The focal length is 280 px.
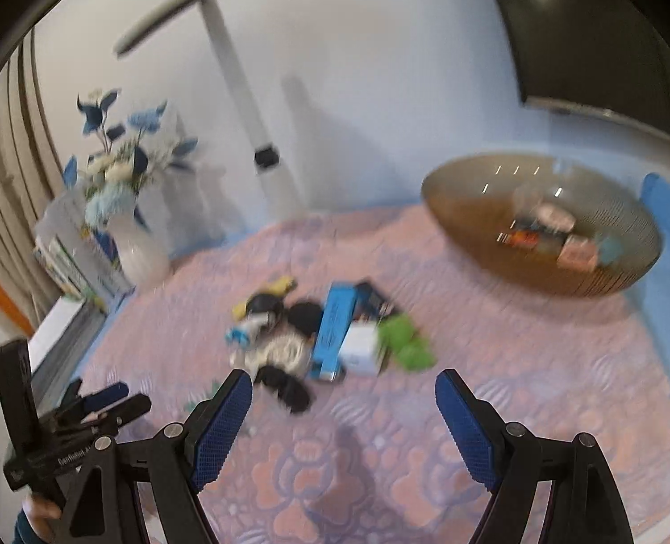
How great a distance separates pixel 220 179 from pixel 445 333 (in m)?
0.47

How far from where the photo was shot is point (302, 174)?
44.9 centimetres

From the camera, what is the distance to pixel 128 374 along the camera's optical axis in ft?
0.89

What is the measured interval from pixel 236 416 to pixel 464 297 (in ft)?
0.68

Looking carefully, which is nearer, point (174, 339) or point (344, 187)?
point (174, 339)

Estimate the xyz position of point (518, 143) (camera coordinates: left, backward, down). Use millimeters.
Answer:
(-290, -333, -215)

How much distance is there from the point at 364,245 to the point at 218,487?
0.977ft

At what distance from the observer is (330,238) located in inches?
13.86

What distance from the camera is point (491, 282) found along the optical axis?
226 mm

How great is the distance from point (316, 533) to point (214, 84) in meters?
0.57

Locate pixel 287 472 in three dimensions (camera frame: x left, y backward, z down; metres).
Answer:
(0.033, -0.145, 0.133)

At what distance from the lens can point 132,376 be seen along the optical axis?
0.27m

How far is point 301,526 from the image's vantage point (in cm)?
11.1

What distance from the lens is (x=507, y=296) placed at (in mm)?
207

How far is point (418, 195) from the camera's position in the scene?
1.424 ft

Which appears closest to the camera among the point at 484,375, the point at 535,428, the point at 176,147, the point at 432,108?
the point at 535,428

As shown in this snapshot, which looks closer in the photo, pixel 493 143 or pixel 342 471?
pixel 342 471

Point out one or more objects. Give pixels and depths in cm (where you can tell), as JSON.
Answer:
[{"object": "blue box", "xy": [336, 329], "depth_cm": 21.2}, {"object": "ribbed amber glass bowl", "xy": [606, 282]}, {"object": "white cube", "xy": [359, 352], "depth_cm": 18.3}]
